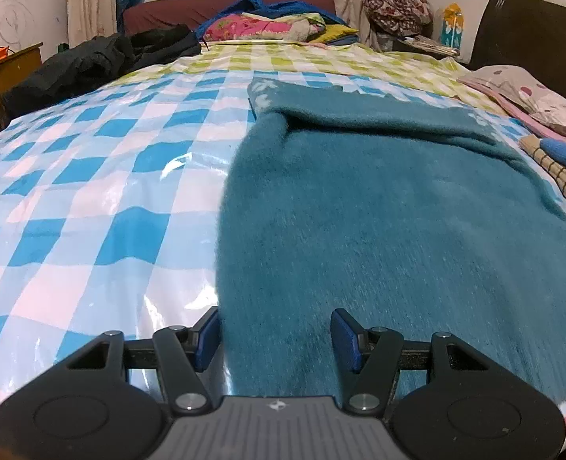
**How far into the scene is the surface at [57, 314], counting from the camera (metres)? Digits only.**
0.146

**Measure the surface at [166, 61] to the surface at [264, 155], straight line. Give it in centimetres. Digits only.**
79.7

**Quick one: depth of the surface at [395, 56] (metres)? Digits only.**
1.089

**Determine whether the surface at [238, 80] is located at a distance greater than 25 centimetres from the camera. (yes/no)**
yes

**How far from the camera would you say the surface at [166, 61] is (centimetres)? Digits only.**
78.0

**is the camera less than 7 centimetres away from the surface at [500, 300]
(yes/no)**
no

